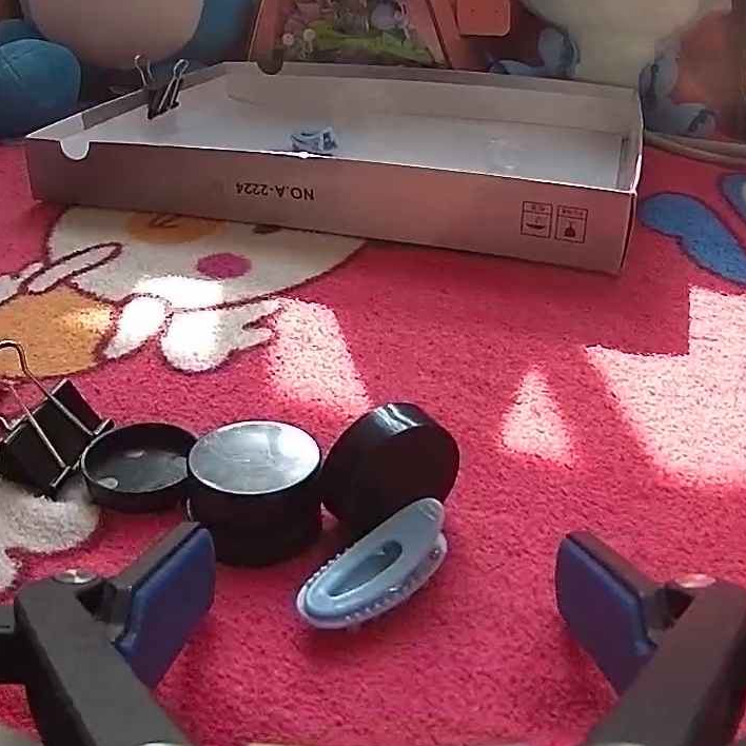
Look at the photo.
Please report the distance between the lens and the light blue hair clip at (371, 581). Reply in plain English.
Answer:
The estimated depth of the light blue hair clip at (371, 581) from the camera is 16.2 centimeters.
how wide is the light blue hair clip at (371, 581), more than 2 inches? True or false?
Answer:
False.
